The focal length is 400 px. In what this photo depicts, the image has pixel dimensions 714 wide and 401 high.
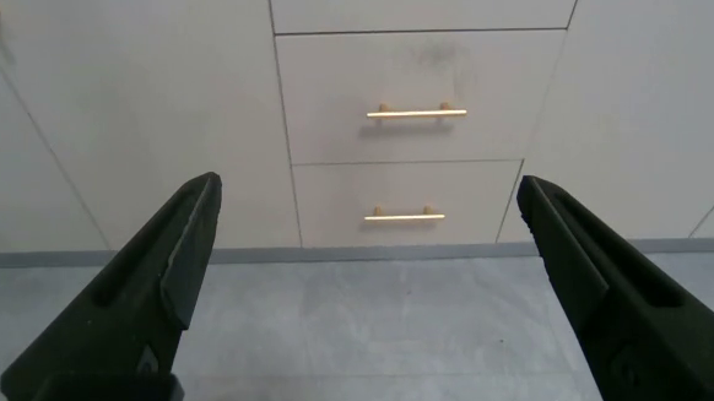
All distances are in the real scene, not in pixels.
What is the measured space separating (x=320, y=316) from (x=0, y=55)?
2.245 ft

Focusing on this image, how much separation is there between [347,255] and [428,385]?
30.8 cm

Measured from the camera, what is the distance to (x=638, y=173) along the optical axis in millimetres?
744

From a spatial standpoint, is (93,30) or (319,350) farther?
(319,350)

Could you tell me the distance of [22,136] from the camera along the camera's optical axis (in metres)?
0.62

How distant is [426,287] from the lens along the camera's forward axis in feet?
2.90

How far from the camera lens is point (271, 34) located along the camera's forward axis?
528mm

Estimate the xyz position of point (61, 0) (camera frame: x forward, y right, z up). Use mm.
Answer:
(482, -370, 251)

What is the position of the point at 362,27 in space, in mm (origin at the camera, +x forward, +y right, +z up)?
(531, 7, 231)

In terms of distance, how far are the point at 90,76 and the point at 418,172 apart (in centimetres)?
53.3

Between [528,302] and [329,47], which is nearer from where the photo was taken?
[329,47]

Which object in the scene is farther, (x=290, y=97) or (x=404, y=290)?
(x=404, y=290)

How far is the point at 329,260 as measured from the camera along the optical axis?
914mm

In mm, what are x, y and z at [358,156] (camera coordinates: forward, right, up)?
(683, 2, 75)

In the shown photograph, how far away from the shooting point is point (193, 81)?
0.56 metres

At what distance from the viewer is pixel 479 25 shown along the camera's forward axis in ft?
1.76

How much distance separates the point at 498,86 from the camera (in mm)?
602

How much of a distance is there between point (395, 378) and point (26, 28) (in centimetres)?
81.0

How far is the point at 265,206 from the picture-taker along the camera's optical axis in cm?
75.6

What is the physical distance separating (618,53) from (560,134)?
0.469 ft

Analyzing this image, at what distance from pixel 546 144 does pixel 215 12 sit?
55.2 centimetres
